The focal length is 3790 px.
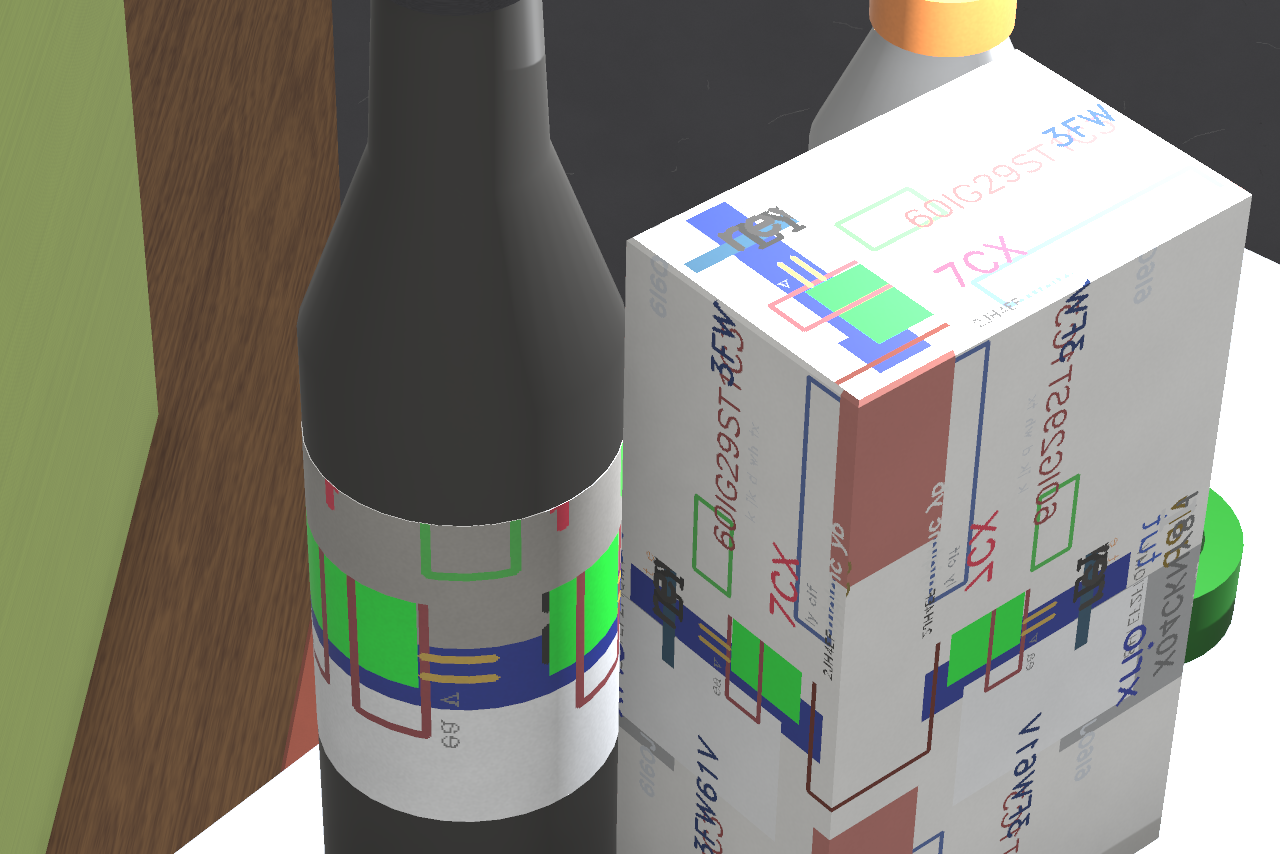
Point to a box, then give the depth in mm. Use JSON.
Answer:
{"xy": [922, 483], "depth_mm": 654}

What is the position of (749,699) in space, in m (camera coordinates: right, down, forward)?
(0.020, 0.050, 0.696)

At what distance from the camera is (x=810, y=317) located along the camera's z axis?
64.7 cm

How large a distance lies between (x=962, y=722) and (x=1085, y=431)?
6.2cm

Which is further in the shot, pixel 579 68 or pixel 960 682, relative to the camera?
pixel 579 68

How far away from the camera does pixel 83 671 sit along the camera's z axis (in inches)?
113.13

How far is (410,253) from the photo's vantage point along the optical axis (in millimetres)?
656

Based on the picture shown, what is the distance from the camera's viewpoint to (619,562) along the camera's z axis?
71.6 centimetres

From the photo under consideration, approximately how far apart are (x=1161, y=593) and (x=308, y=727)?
1024 millimetres

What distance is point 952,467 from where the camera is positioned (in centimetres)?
65.8

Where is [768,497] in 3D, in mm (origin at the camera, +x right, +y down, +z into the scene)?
(22, 12, 662)

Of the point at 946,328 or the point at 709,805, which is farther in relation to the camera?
the point at 709,805

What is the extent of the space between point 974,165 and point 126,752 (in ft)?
7.32

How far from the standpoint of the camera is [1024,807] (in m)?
0.74

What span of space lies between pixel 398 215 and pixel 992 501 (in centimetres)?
11.7

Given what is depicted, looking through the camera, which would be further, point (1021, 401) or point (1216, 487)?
point (1216, 487)

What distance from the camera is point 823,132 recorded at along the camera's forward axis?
791mm

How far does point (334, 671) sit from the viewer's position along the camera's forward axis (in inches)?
28.34
